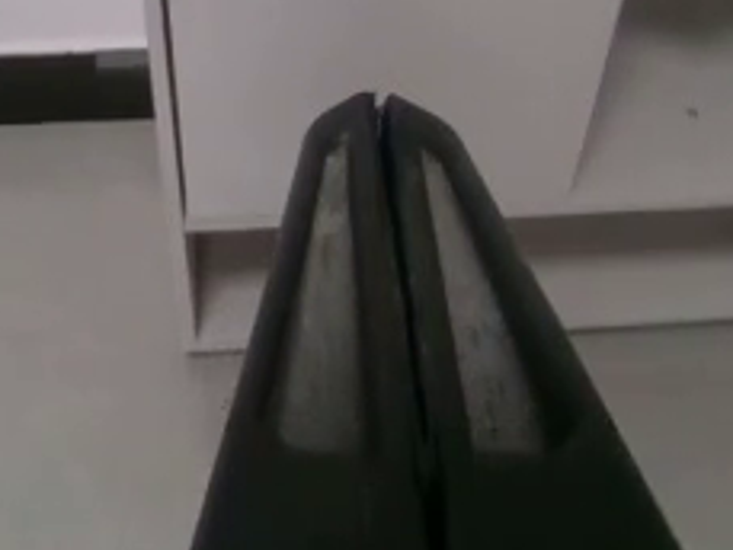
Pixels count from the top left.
From the lens, the spot at (x=155, y=222) is about thirty-three inches away.
The camera sees the spot at (x=36, y=97) at a depth of thirty-four inches.
From the lens, the spot at (x=622, y=190) is about twenty-seven inches away.
The direct distance between the spot at (x=622, y=190) and the spot at (x=715, y=228) works out to six inches.
In this photo, of the spot at (x=692, y=391) and the spot at (x=276, y=151), the one closer to the camera is the spot at (x=276, y=151).
The direct distance between the spot at (x=276, y=151) and the spot at (x=692, y=391) works out to fourteen inches.
The real-world distance between the spot at (x=36, y=97) and the spot at (x=155, y=222) is approximately six inches.
